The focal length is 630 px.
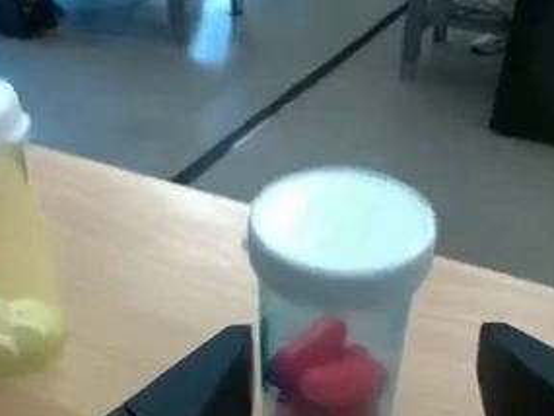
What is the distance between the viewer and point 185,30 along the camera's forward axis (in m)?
3.339

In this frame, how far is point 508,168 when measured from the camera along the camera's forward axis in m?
2.227

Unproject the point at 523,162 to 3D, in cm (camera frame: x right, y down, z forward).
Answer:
(89.9, -16.6, 226.6)

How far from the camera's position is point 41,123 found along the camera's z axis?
2571mm

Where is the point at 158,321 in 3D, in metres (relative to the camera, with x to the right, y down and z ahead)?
(-0.030, 0.029, 0.164)

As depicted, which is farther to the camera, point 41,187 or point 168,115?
point 168,115

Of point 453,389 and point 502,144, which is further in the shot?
point 502,144

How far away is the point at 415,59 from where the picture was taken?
114.38 inches

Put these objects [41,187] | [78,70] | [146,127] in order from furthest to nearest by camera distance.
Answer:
1. [78,70]
2. [146,127]
3. [41,187]

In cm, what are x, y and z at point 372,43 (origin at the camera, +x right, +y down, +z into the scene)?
(49.3, -83.8, 329.1)

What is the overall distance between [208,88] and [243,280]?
270.9cm

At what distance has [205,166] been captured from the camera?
2.269 metres

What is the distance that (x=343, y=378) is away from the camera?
93mm

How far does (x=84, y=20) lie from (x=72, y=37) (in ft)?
0.893

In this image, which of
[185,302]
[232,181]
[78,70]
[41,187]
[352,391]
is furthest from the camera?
[78,70]

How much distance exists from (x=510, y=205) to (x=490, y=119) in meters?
0.523

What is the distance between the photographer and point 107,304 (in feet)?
0.557

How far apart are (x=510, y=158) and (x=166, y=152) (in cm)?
125.3

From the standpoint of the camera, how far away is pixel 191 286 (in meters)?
0.176

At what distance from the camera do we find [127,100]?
272.8 cm

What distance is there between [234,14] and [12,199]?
3.711m

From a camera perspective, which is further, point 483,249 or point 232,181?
point 232,181
